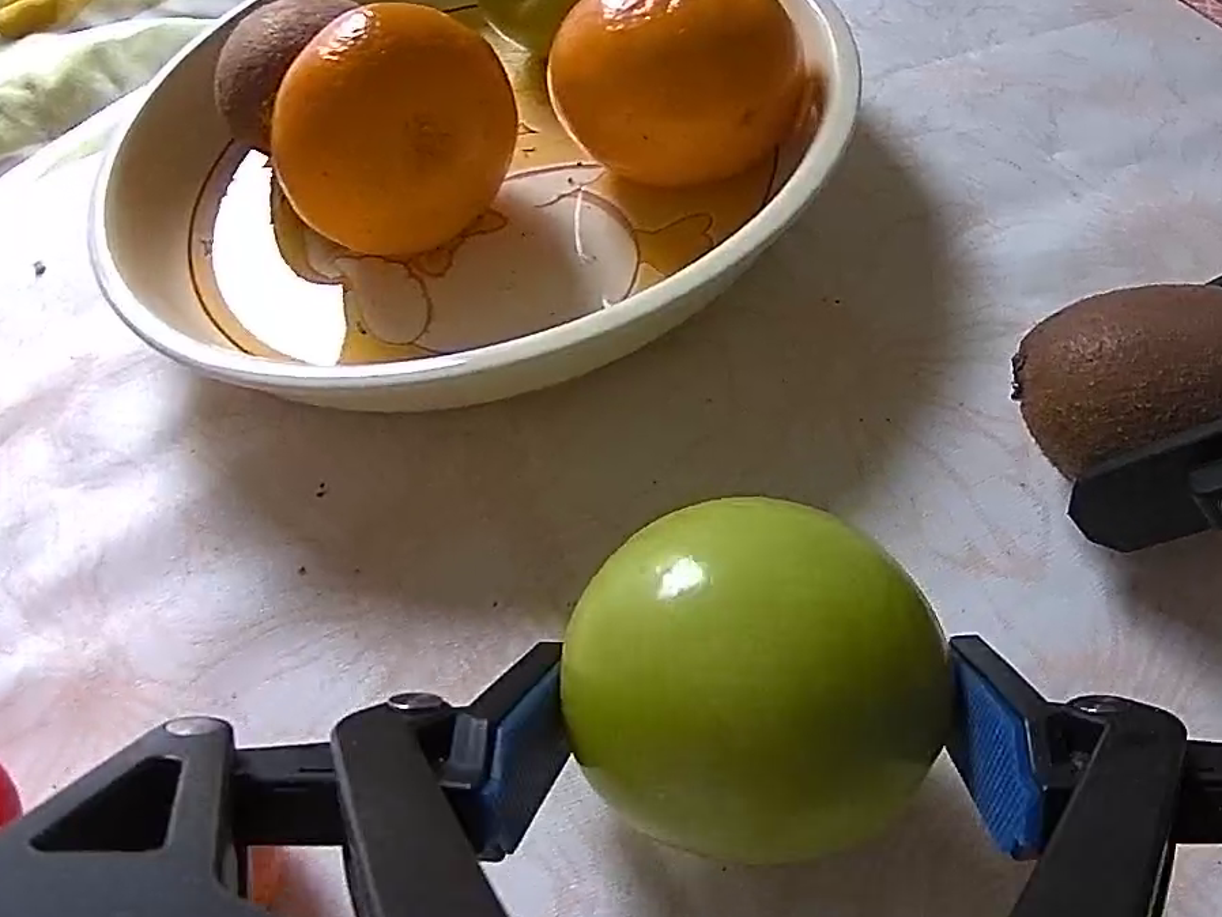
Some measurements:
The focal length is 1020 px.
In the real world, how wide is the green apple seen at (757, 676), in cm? roughly 5 cm
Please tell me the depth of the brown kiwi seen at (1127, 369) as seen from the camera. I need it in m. roughly 0.18 m
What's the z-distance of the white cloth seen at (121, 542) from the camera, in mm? roughly 198 mm
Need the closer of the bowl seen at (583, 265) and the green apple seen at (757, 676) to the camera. the green apple
